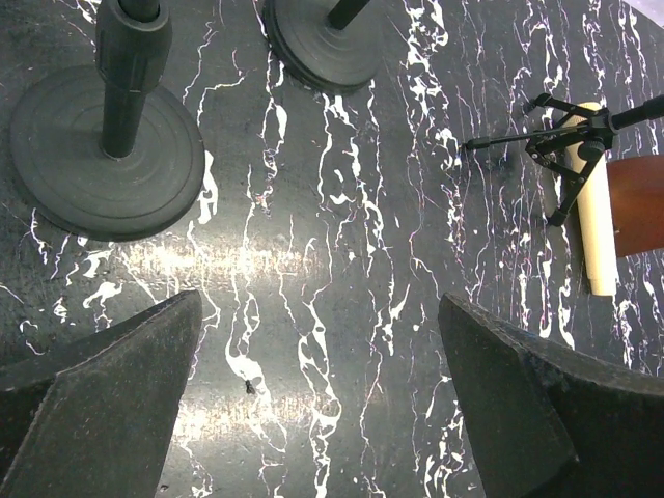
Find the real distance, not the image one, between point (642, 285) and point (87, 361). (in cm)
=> 70.4
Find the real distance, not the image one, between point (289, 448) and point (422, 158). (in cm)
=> 27.9
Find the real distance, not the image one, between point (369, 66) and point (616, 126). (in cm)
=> 24.0
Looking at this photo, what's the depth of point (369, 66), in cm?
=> 35.4
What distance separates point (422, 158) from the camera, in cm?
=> 39.1
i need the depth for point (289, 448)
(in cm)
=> 29.1
